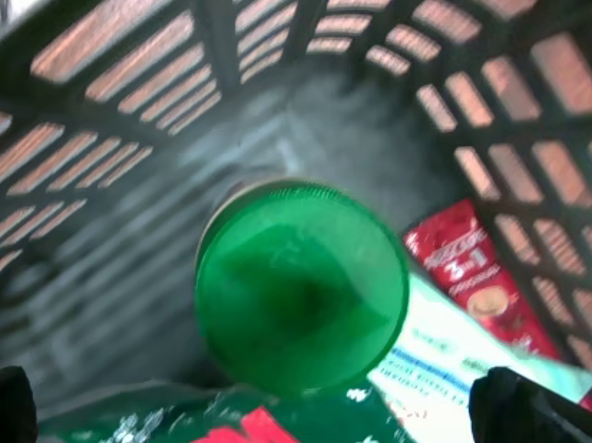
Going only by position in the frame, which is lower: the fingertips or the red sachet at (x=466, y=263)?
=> The fingertips are lower in the frame.
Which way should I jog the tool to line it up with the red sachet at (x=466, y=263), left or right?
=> Horizontally, the red sachet at (x=466, y=263) is offset from the gripper to the right.
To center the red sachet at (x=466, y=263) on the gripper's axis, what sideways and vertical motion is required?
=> Aligning the claw with the red sachet at (x=466, y=263) in the end effector's frame takes 3.9 in right and 1.5 in down.
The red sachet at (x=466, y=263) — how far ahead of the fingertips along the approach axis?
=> To be level with the red sachet at (x=466, y=263), the gripper must still advance 4.7 in.
